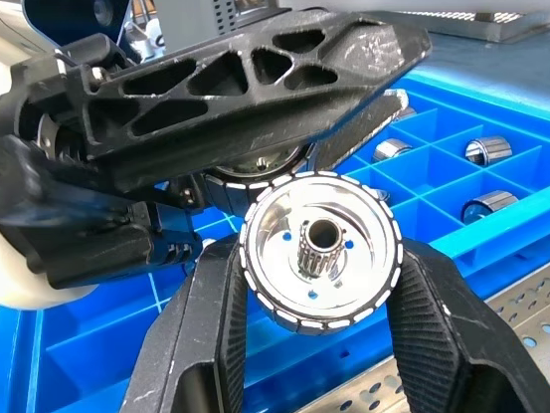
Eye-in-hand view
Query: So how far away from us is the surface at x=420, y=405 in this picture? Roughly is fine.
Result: 0.07 m
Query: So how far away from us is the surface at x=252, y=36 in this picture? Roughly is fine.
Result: 0.07 m
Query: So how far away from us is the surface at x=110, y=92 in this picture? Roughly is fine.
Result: 0.08 m
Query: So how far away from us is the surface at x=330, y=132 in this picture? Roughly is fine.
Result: 0.08 m
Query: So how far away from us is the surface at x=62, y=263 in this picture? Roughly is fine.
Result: 0.09 m
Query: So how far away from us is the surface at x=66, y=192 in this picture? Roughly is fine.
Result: 0.07 m
